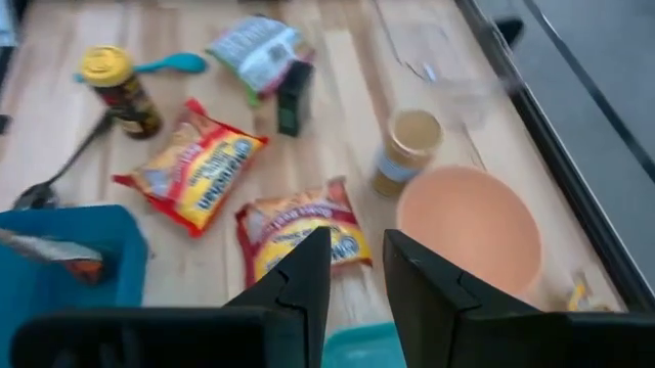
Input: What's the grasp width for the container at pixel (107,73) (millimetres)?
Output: 43 mm
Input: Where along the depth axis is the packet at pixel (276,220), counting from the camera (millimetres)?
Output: 341 mm
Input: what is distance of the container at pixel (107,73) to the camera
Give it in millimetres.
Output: 336 mm
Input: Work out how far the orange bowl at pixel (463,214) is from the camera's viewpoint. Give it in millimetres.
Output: 395 mm
